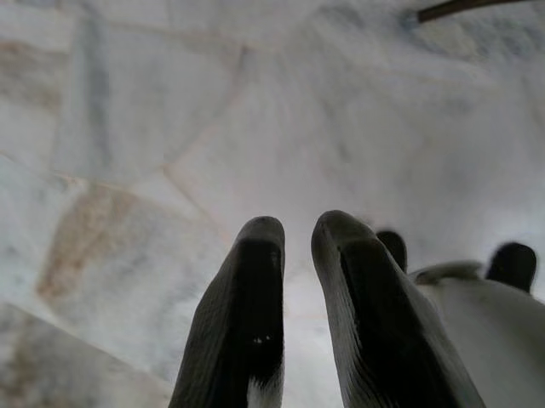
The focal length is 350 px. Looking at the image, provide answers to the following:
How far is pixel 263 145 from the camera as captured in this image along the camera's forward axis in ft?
2.138

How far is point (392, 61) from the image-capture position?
619mm

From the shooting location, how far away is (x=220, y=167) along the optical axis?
2.173 ft

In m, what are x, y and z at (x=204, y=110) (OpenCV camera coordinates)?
(-0.134, -0.177, 0.662)

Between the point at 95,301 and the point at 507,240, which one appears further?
the point at 95,301

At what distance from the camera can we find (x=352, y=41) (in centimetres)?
62.8

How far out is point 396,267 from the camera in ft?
0.229

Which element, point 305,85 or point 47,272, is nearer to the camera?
point 305,85

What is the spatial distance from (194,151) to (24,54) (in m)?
0.494

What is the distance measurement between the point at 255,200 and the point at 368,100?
0.905 ft

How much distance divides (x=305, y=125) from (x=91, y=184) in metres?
0.446

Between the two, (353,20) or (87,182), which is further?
(87,182)

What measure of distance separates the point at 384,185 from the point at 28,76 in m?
0.807

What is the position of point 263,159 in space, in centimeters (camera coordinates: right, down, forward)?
(-2.1, -8.3, 65.2)

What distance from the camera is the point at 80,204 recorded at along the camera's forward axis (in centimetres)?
70.7

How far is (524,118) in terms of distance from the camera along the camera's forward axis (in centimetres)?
59.4

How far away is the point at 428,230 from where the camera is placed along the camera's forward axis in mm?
614

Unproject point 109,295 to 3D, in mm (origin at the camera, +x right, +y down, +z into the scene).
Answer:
(-338, 189, 704)

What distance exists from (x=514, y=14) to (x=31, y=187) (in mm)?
989

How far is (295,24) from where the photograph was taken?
63.9 centimetres

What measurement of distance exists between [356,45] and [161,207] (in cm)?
47.8
